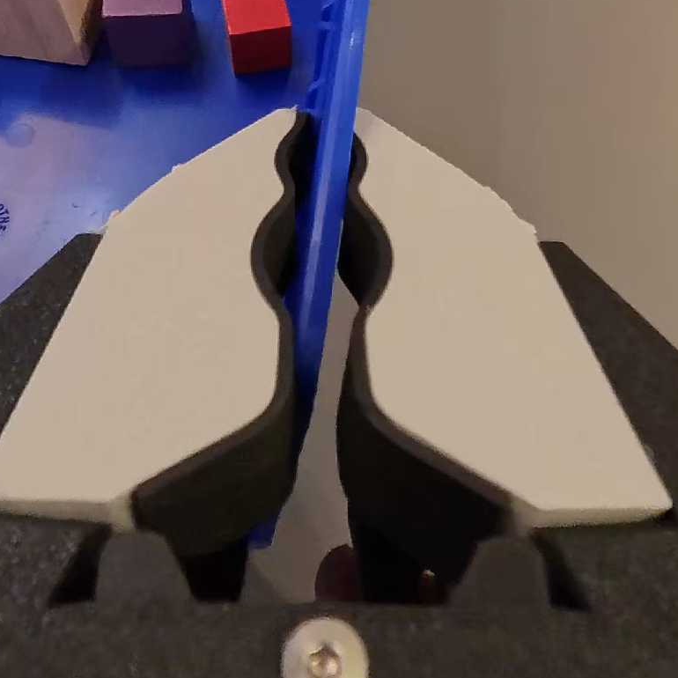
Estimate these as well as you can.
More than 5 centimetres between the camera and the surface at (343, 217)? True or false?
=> True.
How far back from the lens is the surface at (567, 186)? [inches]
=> 8.7
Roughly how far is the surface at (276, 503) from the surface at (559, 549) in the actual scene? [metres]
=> 0.029
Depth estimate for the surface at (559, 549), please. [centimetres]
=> 6.7
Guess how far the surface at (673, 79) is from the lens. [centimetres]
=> 23.6
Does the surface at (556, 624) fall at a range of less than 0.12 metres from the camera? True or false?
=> True.
